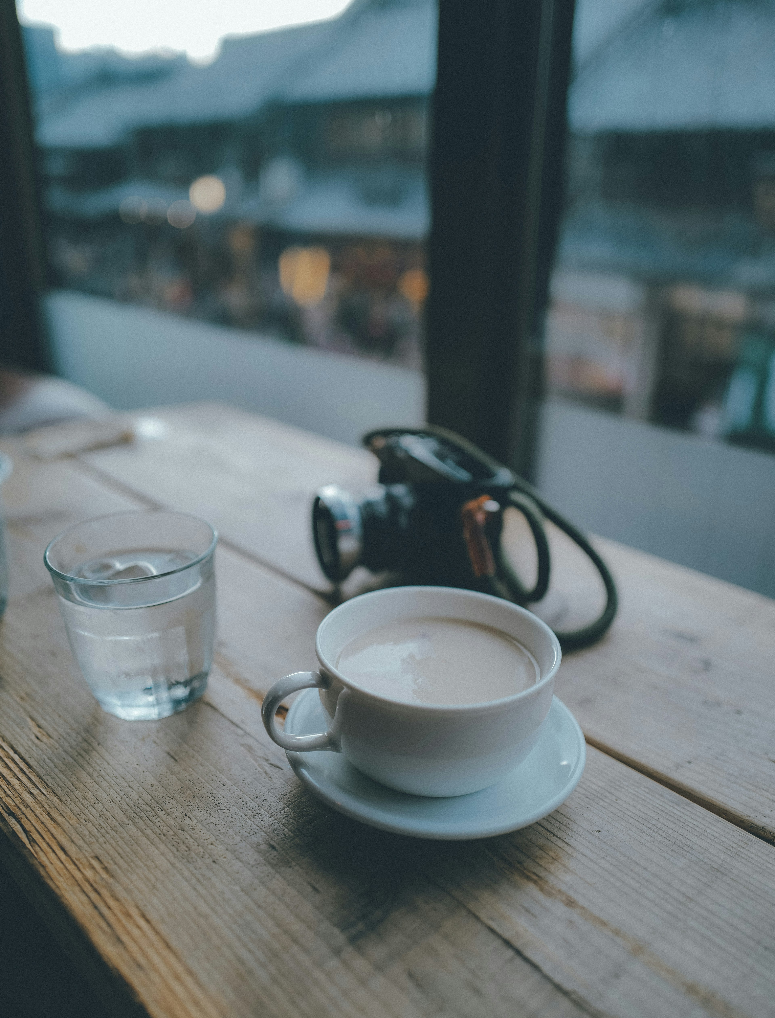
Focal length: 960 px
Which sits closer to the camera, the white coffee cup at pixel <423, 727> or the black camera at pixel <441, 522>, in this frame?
From the camera's viewpoint, the closer of the white coffee cup at pixel <423, 727> and the black camera at pixel <441, 522> is the white coffee cup.
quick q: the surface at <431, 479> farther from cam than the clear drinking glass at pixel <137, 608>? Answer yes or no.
yes
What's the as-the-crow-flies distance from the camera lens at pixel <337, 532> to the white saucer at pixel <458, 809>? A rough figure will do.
The white saucer at pixel <458, 809> lies at a distance from the camera lens at pixel <337, 532> of about 9 inches.
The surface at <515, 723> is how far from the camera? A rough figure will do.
The surface at <515, 723> has a depth from the camera of 16 inches.
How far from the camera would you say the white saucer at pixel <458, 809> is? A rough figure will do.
The distance between the camera and the white saucer at pixel <458, 809> comes out to 16 inches.
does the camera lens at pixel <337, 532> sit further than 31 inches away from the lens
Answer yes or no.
no
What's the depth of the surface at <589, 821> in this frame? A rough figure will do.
Seen from the camera, the surface at <589, 821> lies at a depth of 17 inches.
